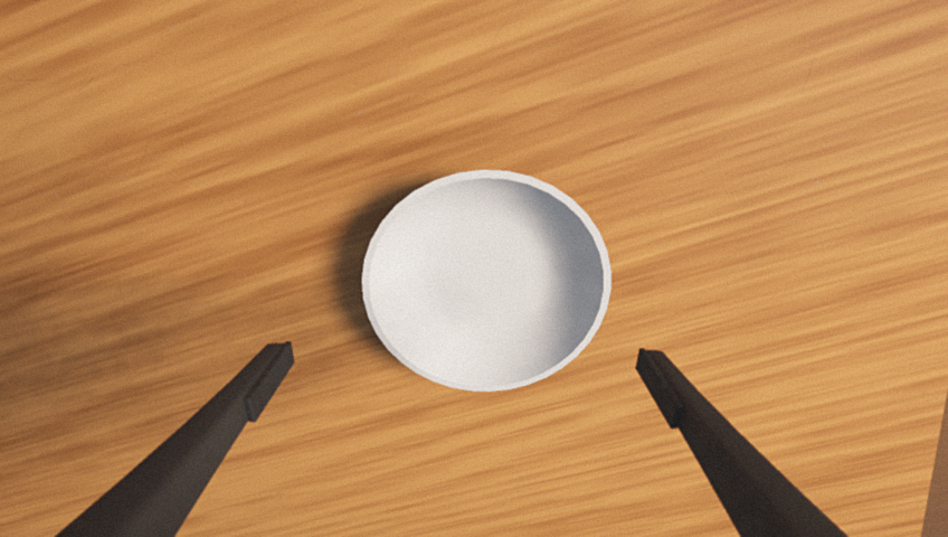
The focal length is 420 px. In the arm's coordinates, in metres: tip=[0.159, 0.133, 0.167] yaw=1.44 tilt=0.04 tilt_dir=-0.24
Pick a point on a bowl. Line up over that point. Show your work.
Bowl: pixel (486, 280)
Spot straight below the gripper: (468, 259)
Gap right in the picture ≈ 0.009 m
Gap up in the picture ≈ -0.011 m
Picture right, in the arm's axes = (cos(yaw), sin(yaw)) = (cos(1.44), sin(1.44)) = (0.130, 0.991)
Picture up, in the arm's axes = (-sin(yaw), cos(yaw)) = (-0.991, 0.130)
Move = gap right · picture right + gap up · picture up = 0.009 · (0.130, 0.991) + (-0.011) · (-0.991, 0.130) = (0.012, 0.007) m
New position = tip + move = (0.159, 0.133) + (0.012, 0.007) = (0.171, 0.140) m
Distance to move = √(0.012² + 0.007²) = 0.014 m
Lined up already (within 0.02 m)? 0.014 < 0.02, so yes
